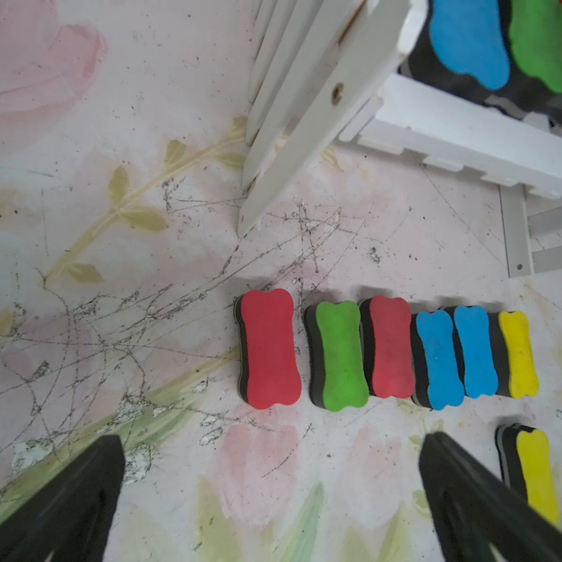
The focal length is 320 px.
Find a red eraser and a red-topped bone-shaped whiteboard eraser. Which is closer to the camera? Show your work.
Red eraser: at (386, 313), depth ≈ 24.5 cm
Red-topped bone-shaped whiteboard eraser: at (270, 385), depth ≈ 20.3 cm
Depths: 20.3 < 24.5
Closer to the camera: red-topped bone-shaped whiteboard eraser
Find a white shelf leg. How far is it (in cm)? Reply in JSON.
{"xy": [517, 239], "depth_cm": 32.1}
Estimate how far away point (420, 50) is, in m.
0.12
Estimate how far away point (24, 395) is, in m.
0.18
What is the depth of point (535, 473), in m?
0.26
